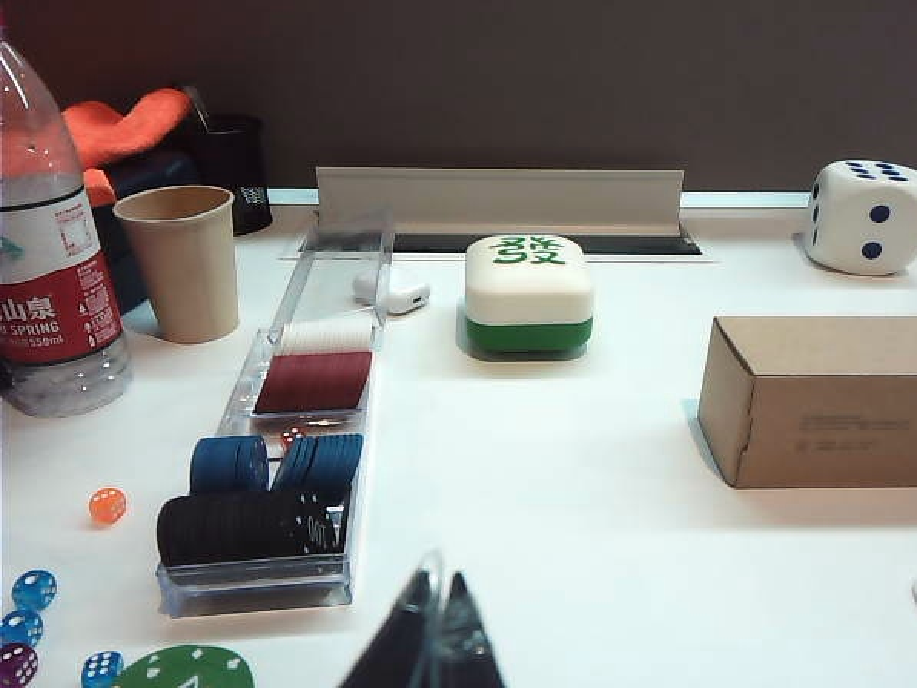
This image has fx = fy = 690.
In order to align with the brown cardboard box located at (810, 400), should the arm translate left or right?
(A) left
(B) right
B
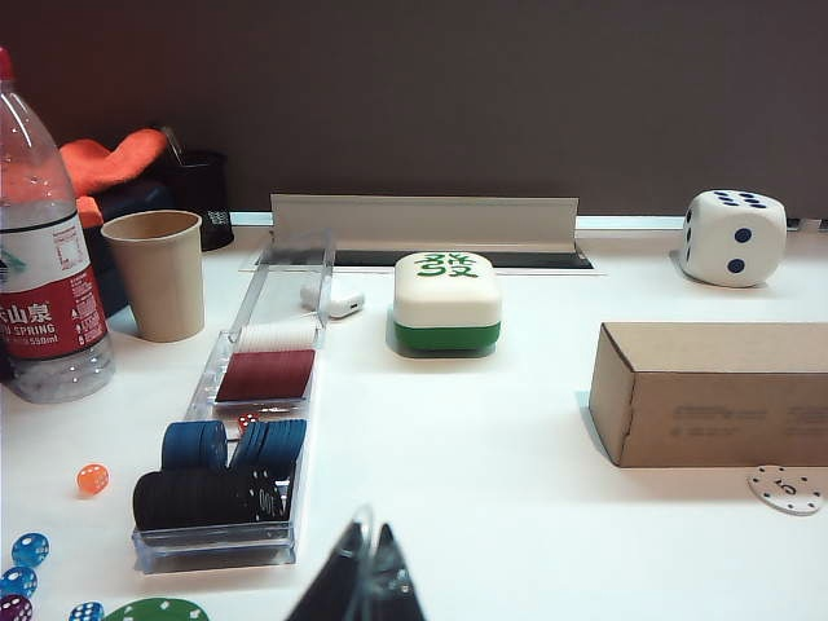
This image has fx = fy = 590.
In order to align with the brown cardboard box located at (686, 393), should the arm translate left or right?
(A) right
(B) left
A
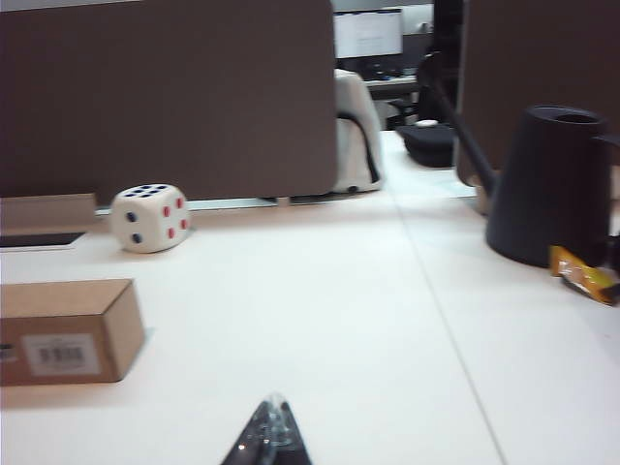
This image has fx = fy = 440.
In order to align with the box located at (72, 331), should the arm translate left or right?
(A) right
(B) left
B
